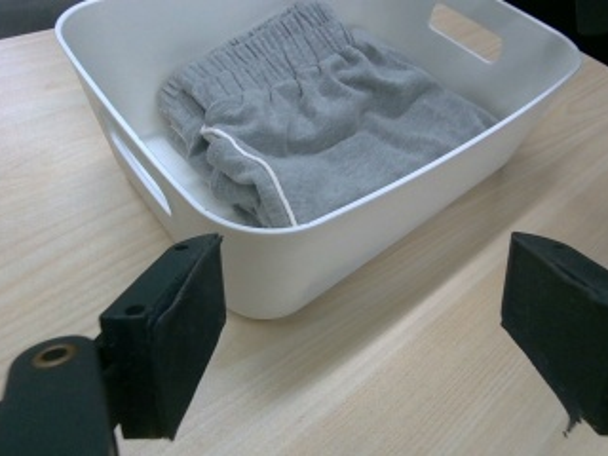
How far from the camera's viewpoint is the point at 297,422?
0.201 metres

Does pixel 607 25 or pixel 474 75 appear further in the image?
pixel 474 75

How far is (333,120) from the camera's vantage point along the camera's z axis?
291 millimetres

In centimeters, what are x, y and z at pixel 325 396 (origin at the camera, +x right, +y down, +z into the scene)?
(1.1, 8.6, 20.9)

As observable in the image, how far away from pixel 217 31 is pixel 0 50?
0.202 metres

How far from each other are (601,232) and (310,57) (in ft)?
0.828

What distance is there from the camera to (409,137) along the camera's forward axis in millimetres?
310

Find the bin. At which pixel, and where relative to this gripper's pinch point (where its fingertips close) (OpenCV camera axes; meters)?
(329, 257), offset (-0.005, 0.006, 0.081)

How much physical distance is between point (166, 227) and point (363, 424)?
0.510 ft

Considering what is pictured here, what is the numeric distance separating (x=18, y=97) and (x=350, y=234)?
296 millimetres

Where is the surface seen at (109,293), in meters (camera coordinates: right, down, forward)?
(-0.107, 0.036, 0.235)

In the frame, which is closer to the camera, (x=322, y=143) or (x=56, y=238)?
(x=56, y=238)

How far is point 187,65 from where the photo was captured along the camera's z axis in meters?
0.301

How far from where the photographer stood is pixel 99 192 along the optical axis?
10.92 inches

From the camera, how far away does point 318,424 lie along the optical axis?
0.660 feet

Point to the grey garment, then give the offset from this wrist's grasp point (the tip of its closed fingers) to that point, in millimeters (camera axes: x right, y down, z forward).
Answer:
(320, 133), offset (-6, -73, 176)

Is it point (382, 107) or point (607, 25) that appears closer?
point (607, 25)

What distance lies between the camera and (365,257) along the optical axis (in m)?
0.239

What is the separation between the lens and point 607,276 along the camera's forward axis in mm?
73
